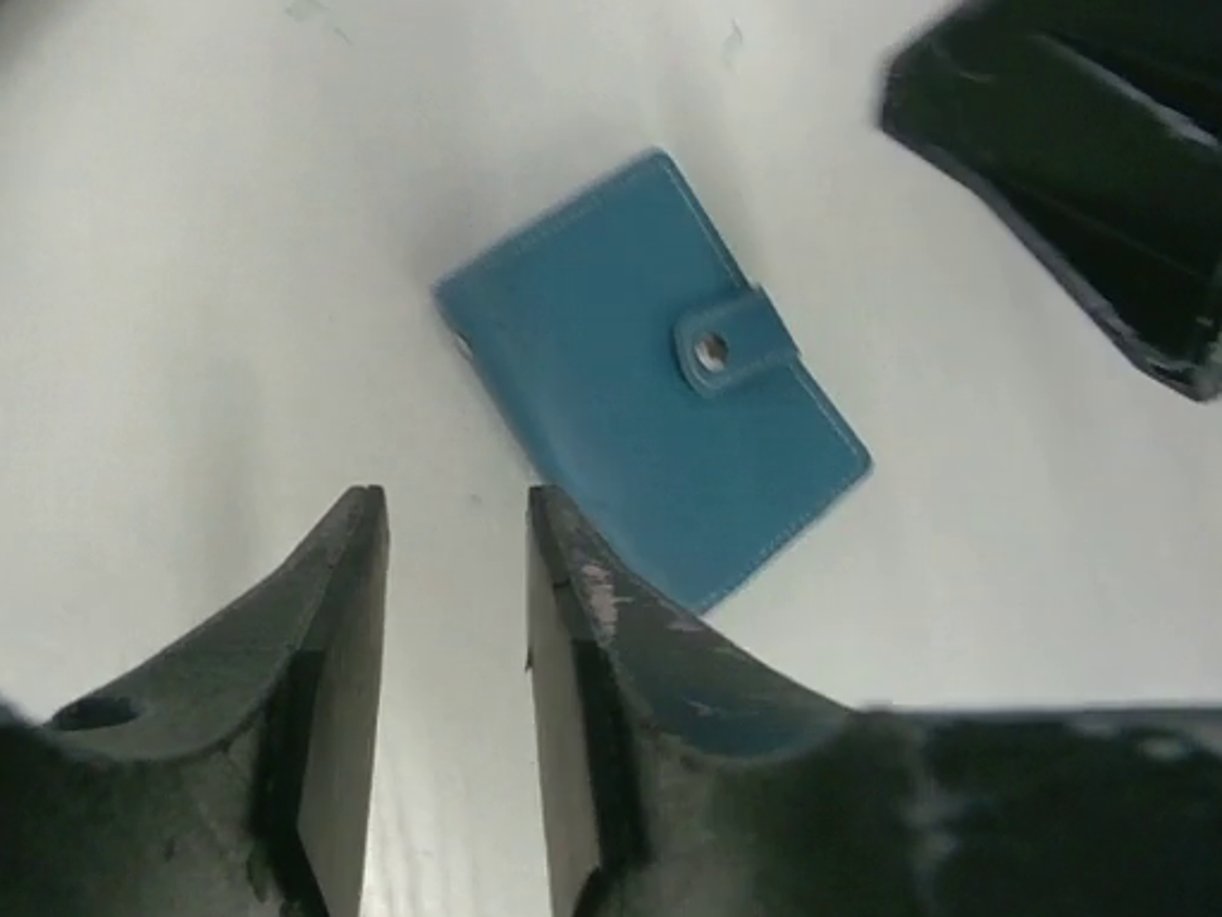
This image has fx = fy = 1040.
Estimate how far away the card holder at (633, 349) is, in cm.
26.2
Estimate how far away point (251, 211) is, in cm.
25.3
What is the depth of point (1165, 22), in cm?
11.9
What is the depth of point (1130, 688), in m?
0.312
